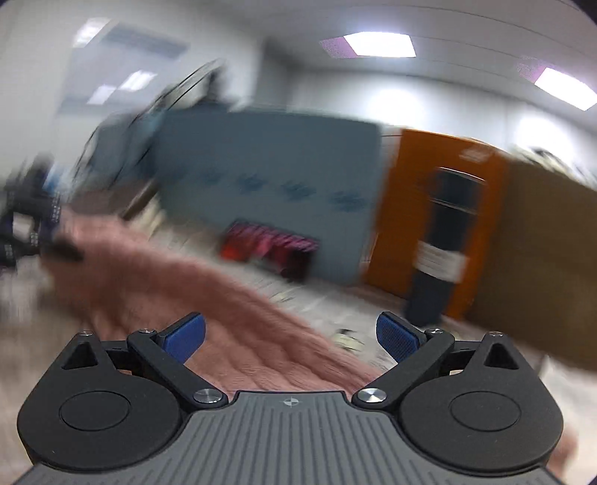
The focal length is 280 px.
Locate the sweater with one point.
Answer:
(209, 294)

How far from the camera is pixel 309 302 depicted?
1.231ft

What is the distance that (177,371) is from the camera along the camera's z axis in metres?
0.064

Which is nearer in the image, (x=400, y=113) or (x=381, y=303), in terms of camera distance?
(x=381, y=303)

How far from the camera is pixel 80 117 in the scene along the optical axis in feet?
5.166

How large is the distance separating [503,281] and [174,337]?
17.35 inches

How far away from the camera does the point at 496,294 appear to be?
346 millimetres

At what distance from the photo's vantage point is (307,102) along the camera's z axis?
3829mm

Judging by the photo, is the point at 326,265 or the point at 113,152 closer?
the point at 326,265

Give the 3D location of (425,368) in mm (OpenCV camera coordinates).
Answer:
(37, 33, 67)

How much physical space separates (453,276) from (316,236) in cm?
22.1

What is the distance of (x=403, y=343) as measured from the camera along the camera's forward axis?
0.342 feet

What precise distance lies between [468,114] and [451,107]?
0.247 m

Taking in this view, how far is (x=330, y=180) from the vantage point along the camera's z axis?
1.384ft

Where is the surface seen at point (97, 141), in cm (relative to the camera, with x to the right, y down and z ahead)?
(-68.0, -38.1, 74.7)

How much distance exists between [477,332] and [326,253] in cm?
27.6

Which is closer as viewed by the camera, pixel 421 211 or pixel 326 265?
pixel 421 211

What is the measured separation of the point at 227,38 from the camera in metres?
2.460
